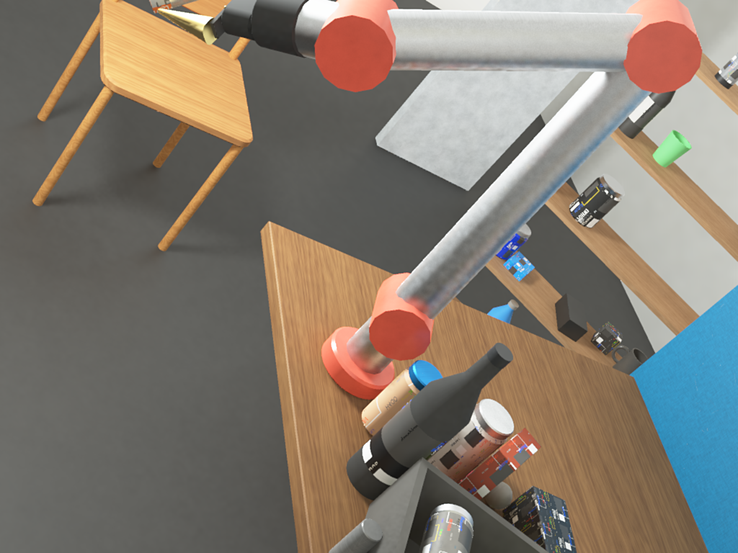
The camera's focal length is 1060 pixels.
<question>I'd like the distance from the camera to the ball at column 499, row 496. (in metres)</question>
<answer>1.63</answer>
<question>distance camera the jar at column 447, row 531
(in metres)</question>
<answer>1.35</answer>
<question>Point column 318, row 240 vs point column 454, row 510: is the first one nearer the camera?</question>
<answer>no</answer>
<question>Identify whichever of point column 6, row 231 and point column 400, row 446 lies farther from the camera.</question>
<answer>point column 6, row 231</answer>
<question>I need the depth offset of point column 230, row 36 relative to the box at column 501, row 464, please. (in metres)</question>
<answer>2.79</answer>
